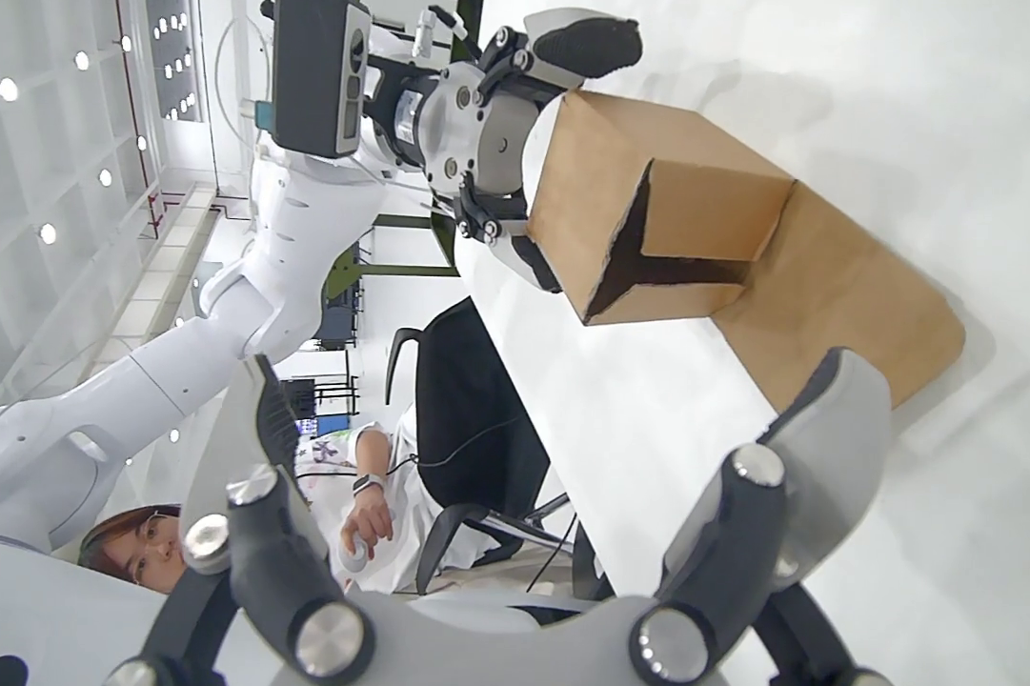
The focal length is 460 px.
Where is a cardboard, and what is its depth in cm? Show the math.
Location: (655, 215)
Edges: (542, 174), (955, 359)
Size in the image = √((955 - 542)² + (359 - 174)²) = 453 px
Real size ≈ 18.9 cm
Distance = focal length × real size / size in the image = 460 × 18.9 / 453 = 19.2 cm
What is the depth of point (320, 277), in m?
0.483
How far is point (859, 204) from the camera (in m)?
0.171
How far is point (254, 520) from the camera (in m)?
0.070
